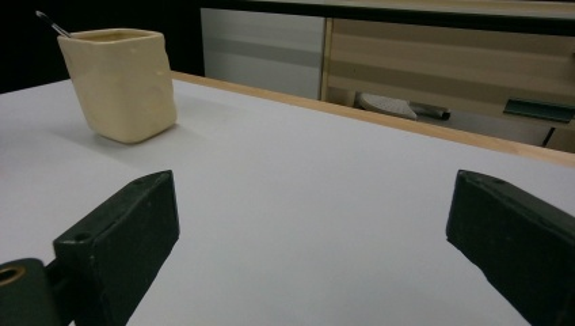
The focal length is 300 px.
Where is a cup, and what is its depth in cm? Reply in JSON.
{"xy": [121, 82], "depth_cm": 29.0}
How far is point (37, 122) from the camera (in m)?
0.374
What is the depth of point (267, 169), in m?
0.294
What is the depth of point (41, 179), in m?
0.269
